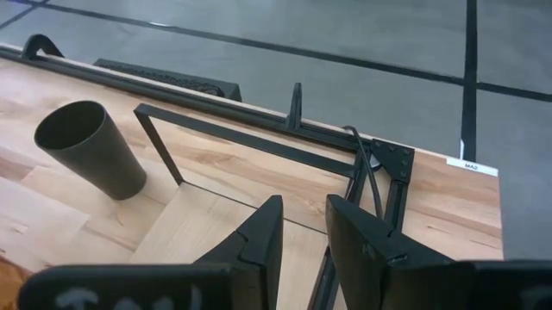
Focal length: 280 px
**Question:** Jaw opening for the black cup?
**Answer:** 7.7 cm

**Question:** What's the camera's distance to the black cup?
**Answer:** 30.7 cm

